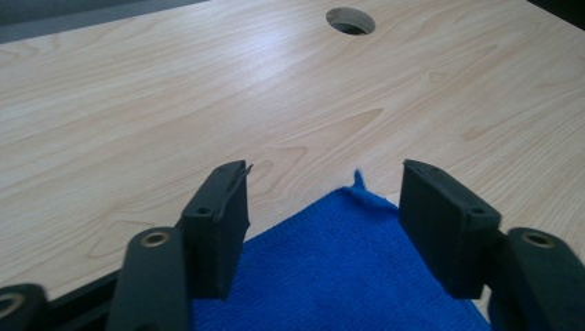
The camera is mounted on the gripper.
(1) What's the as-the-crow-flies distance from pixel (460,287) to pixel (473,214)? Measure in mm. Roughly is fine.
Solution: 21 mm
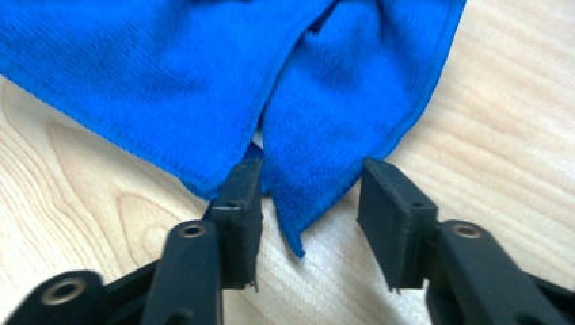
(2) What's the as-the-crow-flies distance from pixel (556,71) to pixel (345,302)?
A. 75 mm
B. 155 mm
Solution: B. 155 mm
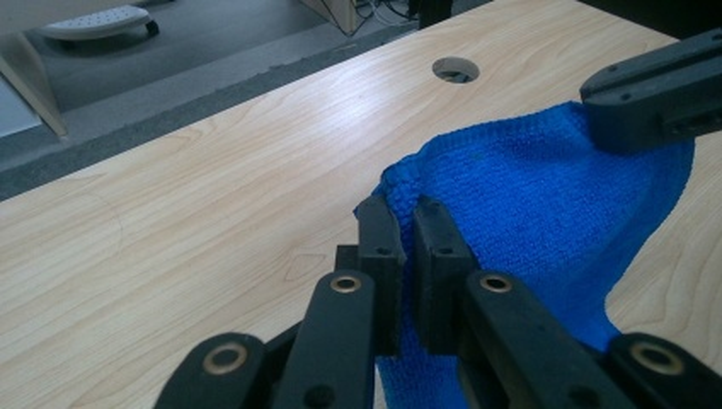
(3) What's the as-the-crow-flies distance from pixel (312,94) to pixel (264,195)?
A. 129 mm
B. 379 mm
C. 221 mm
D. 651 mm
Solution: A. 129 mm
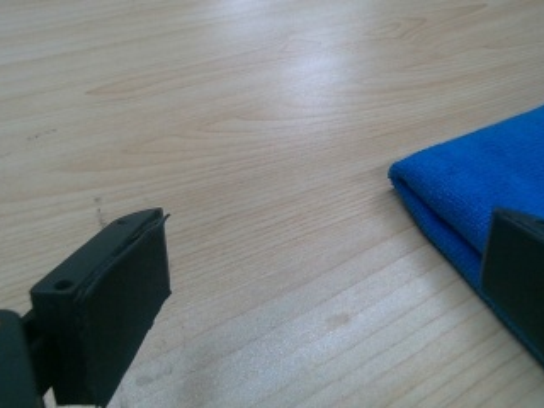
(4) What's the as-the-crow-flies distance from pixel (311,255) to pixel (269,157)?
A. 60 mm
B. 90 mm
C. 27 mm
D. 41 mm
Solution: A. 60 mm
